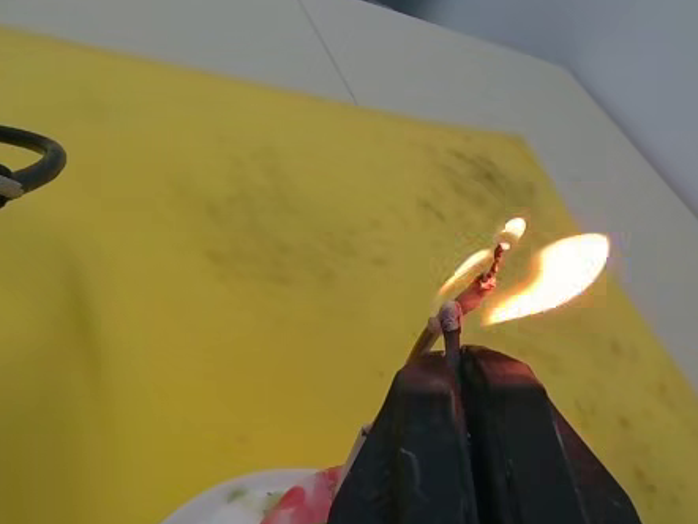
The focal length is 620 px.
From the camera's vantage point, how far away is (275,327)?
261mm

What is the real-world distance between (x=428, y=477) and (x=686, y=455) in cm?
32.4

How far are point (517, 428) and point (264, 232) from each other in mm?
241

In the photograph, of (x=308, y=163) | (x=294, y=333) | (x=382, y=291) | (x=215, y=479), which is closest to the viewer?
(x=215, y=479)

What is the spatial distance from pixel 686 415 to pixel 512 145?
250 mm

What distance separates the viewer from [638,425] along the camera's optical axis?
0.32 meters

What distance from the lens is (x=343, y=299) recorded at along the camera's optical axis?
290 millimetres

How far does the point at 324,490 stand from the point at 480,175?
0.33m

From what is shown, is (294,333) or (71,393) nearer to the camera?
(71,393)

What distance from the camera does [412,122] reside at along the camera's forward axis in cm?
45.5

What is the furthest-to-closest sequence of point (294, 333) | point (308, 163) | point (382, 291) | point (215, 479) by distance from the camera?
point (308, 163)
point (382, 291)
point (294, 333)
point (215, 479)

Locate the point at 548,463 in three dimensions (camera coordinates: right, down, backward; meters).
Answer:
(0.022, 0.022, -0.065)

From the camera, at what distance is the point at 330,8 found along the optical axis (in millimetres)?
576

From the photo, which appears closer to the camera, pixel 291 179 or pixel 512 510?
pixel 512 510

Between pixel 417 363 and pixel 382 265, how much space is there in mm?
235

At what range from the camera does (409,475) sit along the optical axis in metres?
0.06

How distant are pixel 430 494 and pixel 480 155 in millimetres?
423

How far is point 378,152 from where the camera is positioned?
403mm

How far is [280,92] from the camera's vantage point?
1.323 ft

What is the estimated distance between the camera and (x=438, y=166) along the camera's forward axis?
1.390 ft

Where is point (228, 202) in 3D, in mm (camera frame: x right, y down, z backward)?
(-57, -28, -305)

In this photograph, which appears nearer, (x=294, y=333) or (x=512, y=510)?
(x=512, y=510)

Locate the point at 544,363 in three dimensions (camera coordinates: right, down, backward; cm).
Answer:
(10.5, 5.4, -32.0)
